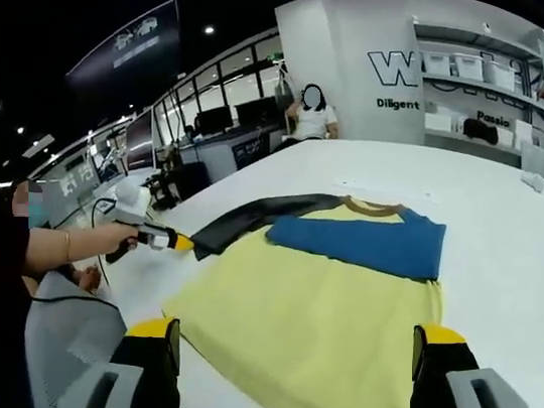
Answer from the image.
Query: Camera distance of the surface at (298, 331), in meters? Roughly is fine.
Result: 0.21 meters
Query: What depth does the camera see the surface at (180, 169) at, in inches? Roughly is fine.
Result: 103 inches
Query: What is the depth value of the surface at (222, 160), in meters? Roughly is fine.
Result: 2.33 meters
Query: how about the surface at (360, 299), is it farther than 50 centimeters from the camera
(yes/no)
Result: no
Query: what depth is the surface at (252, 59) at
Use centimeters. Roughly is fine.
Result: 331 centimeters
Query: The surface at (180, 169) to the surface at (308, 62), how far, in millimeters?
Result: 2094 millimeters
